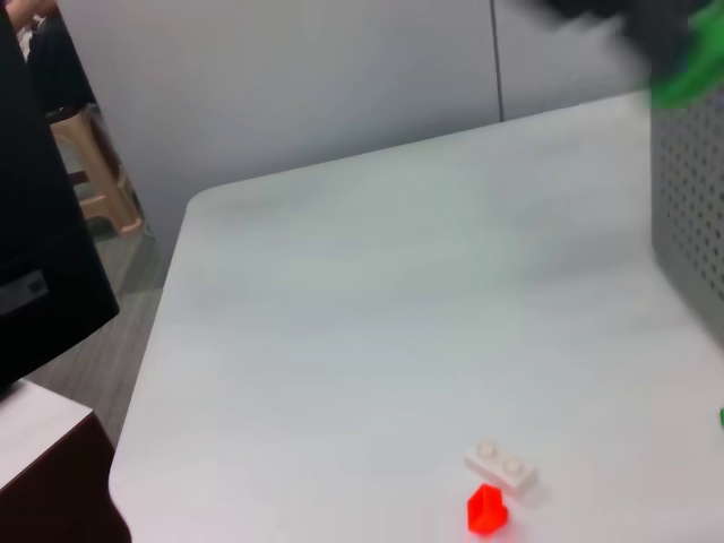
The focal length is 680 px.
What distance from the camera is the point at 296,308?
1.568 ft

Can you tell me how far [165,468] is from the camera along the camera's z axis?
0.38 metres

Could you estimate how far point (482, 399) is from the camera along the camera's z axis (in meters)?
0.37

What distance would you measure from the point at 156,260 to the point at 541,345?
1918mm

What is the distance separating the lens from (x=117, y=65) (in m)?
0.65

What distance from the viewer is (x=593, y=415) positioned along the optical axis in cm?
34.7

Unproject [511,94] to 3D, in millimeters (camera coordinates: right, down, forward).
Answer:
(144, -182, 692)

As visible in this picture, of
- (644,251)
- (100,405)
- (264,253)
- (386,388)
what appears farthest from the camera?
(100,405)

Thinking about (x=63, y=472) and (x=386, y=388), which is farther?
(x=63, y=472)

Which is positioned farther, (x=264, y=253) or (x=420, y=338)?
(x=264, y=253)

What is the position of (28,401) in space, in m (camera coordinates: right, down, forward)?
(-0.388, 0.144, 0.790)

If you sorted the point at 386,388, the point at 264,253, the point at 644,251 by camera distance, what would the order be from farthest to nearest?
1. the point at 264,253
2. the point at 644,251
3. the point at 386,388

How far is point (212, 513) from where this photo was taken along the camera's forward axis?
343 mm

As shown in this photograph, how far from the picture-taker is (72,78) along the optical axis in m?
2.18

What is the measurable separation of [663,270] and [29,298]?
547 mm

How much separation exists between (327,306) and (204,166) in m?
0.30

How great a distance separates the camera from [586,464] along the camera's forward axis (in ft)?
1.06

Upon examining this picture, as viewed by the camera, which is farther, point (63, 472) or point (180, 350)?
point (63, 472)

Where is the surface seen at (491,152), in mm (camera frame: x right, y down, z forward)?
(112, -112, 625)

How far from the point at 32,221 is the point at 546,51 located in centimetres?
50.7

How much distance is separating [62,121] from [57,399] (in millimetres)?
1619

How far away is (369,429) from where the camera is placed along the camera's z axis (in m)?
0.37

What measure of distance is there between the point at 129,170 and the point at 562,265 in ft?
1.50
